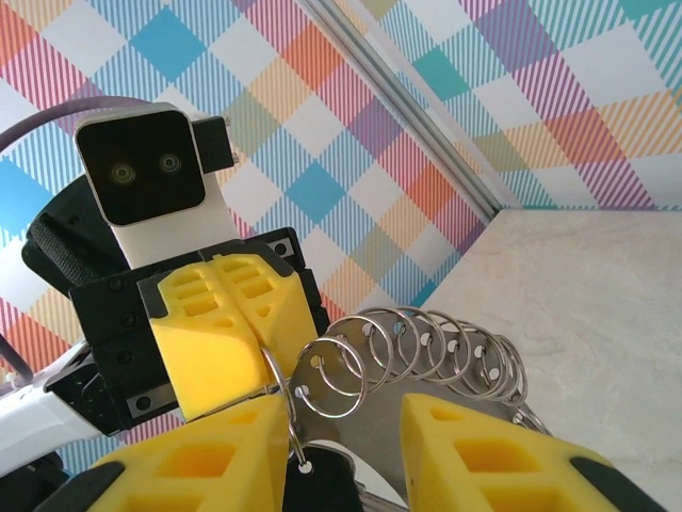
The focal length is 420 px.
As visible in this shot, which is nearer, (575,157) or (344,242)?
(575,157)

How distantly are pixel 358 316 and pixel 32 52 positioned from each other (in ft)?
2.525

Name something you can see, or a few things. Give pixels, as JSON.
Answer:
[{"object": "thin grey looped metal keyring", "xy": [420, 341]}]

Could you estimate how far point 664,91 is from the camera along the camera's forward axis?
453 mm

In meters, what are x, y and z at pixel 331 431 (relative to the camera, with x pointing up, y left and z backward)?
(-0.050, 0.001, -0.119)

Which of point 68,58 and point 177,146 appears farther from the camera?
point 68,58

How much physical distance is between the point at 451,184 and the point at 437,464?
0.872 metres

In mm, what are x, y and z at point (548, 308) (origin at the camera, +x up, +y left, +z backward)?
(-72, -296, -581)

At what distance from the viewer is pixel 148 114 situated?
0.517 feet

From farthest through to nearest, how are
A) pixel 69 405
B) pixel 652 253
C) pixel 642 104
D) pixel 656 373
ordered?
pixel 652 253, pixel 642 104, pixel 656 373, pixel 69 405

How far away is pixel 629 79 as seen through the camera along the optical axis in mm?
469

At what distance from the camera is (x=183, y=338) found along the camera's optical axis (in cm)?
12.2

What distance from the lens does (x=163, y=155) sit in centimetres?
16.6

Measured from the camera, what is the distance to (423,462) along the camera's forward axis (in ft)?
0.232

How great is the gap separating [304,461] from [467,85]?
68.5 centimetres

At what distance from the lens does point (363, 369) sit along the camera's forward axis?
0.386 ft

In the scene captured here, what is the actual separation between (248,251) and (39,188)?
0.663 m

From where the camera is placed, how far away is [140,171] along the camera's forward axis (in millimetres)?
164
